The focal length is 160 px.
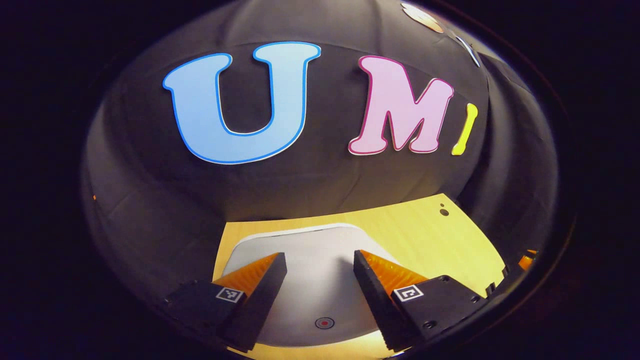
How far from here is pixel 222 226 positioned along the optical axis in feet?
1.77

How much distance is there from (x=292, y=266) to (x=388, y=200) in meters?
0.60

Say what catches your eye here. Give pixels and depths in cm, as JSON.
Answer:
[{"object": "lid", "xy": [310, 280], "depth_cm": 13.6}]

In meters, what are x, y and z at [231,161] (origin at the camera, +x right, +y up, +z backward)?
(-0.208, 0.060, -0.332)

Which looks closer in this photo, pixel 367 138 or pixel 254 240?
pixel 254 240

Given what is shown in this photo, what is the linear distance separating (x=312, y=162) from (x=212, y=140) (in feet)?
0.84

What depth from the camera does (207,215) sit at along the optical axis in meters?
0.46

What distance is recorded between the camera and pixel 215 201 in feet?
1.40

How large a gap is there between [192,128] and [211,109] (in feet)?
0.20

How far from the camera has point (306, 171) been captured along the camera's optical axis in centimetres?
42.7

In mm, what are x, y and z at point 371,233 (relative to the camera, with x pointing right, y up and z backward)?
(196, -214, -563)

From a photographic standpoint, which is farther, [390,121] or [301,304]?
[390,121]

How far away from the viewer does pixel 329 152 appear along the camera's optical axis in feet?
1.32

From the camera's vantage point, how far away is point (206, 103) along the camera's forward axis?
218 millimetres

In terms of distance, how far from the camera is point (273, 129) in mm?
313

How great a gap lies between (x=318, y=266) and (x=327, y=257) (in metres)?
0.02

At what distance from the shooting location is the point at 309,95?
28.4 cm

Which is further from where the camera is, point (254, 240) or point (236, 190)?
point (236, 190)
